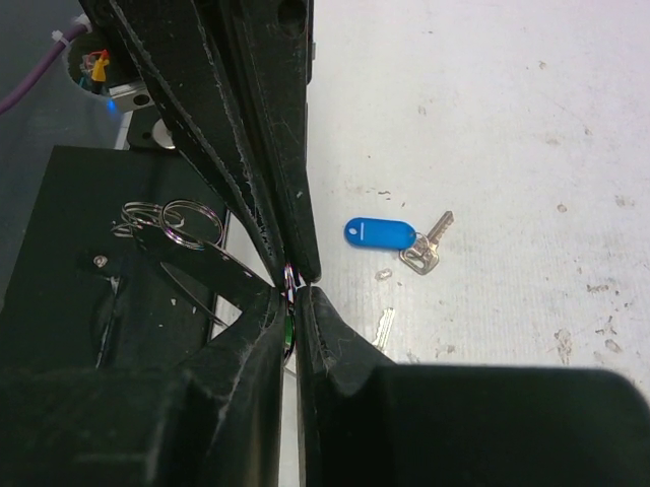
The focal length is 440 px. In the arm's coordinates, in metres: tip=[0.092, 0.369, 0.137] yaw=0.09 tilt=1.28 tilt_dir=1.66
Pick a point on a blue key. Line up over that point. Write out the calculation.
Blue key: pixel (369, 232)
Where the gripper would land: (289, 296)
Error right in the picture ≈ 0.055 m
Error up in the picture ≈ 0.085 m
Picture right, in the arm's axes = (cos(yaw), sin(yaw)) = (cos(0.09), sin(0.09)) = (0.996, 0.090)
Picture up, in the arm's axes = (-sin(yaw), cos(yaw)) = (-0.090, 0.996)
Move = error right * picture right + error up * picture up = 0.055 * (0.996, 0.090) + 0.085 * (-0.090, 0.996) = (0.047, 0.090) m
Goal = tip + move = (0.092, 0.369) + (0.047, 0.090) = (0.139, 0.459) m
Distance to move = sqrt(0.047^2 + 0.090^2) = 0.102 m
Lined up to begin with (within 0.02 m)? 0.102 >= 0.02, so no
